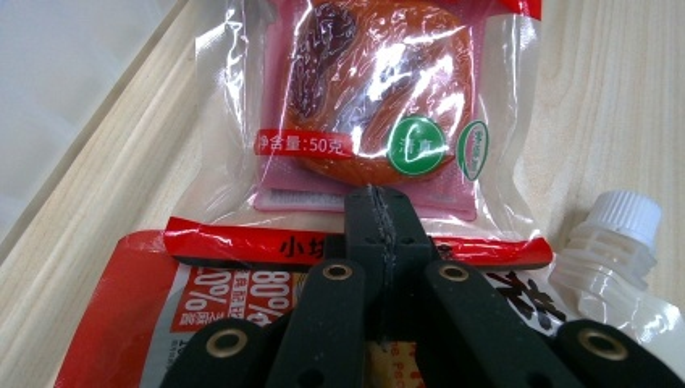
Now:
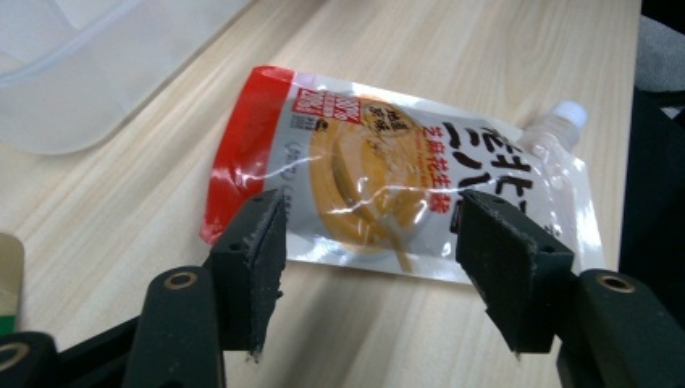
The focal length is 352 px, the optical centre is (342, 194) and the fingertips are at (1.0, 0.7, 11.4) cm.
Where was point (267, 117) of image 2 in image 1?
[125, 356]
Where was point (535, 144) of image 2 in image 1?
[581, 291]
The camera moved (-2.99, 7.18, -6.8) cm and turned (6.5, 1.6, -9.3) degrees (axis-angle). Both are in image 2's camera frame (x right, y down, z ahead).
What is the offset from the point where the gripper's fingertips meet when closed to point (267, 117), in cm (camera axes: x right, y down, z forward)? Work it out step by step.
In image 1: (125, 356)
Lens distortion: small
Corrected for the turn = (125, 356) rotated by (-6.5, -1.6, 9.3) degrees = (70, 369)
Parallax in y = 369 - 117 = 252 px
Pixels from centre = 369 - 194 = 175 px
Depth = (focal length × move down - pixels from centre × move ahead) / parallax = (352 × 7.18 - 175 × (-6.8)) / 252 = (2527.36 - (-1190)) / 252 = 3717.36 / 252 = 14.8 cm
Right of the camera = (x - centre x) × depth / focal length = (267 - 342) × 14.8 / 352 = -3.2 cm
Down from the camera = (y - centre y) × depth / focal length = (117 - 194) × 14.8 / 352 = -3.2 cm
From the fingertips = (right, down, depth) - fingertips = (-3.2, -3.2, 14.8) - (1.0, 0.7, 11.4) = (-4.2, -3.9, 3.4) cm
Between the fingers? no
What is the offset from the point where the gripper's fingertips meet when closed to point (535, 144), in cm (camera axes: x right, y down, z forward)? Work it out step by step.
In image 1: (581, 291)
Lens distortion: small
Corrected for the turn = (581, 291) rotated by (-6.5, -1.6, 9.3) degrees = (555, 371)
Parallax in y = 371 - 144 = 227 px
Pixels from centre = 371 - 194 = 177 px
Depth = (focal length × move down - pixels from centre × move ahead) / parallax = (352 × 7.18 - 177 × (-6.8)) / 227 = (2527.36 - (-1203.6)) / 227 = 3730.96 / 227 = 16.4 cm
Right of the camera = (x - centre x) × depth / focal length = (535 - 342) × 16.4 / 352 = 9.0 cm
Down from the camera = (y - centre y) × depth / focal length = (144 - 194) × 16.4 / 352 = -2.3 cm
From the fingertips = (right, down, depth) - fingertips = (9.0, -2.3, 16.4) - (1.0, 0.7, 11.4) = (8.0, -3.0, 5.0) cm
Between the fingers? no
